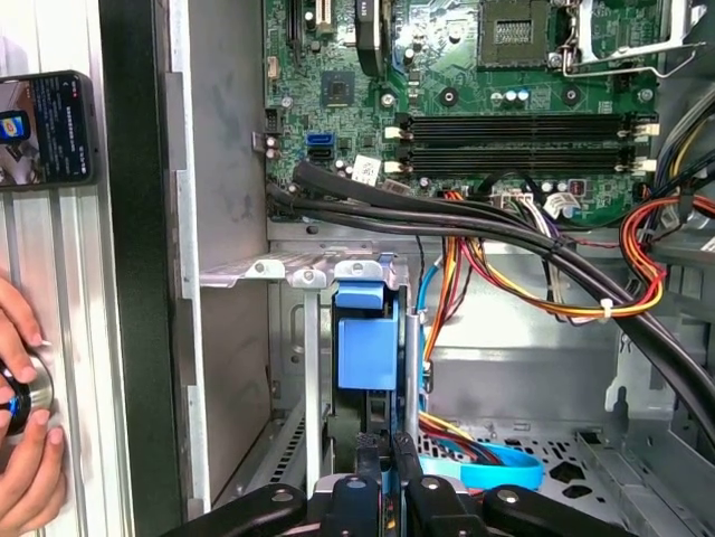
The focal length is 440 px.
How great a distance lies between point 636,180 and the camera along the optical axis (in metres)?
0.275

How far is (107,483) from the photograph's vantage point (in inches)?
14.37

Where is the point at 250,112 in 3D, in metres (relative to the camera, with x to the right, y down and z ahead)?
(-0.066, -0.099, 0.272)

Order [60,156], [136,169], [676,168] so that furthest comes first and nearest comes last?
[60,156] → [676,168] → [136,169]

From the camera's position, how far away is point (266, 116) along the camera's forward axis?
11.35 inches

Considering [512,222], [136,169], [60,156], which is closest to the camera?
[136,169]

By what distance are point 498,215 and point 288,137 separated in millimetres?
147

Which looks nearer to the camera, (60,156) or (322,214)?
(322,214)

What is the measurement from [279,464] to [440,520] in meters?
0.175

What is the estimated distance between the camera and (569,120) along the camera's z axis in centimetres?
27.2

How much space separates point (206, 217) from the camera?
0.219 m

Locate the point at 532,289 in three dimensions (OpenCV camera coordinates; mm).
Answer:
(123, 11, 309)

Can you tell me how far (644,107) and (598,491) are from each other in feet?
0.756

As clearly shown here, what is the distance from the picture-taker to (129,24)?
0.139 meters

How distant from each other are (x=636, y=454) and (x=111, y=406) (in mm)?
389

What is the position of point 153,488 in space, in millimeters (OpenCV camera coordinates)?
(-74, 78, 159)

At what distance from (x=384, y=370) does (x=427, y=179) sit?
0.156 m

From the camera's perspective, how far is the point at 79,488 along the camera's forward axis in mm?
368

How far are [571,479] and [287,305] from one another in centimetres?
21.5

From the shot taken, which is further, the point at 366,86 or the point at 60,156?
the point at 60,156

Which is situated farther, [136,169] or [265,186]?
[265,186]

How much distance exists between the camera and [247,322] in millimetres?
278

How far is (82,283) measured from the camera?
34.4cm
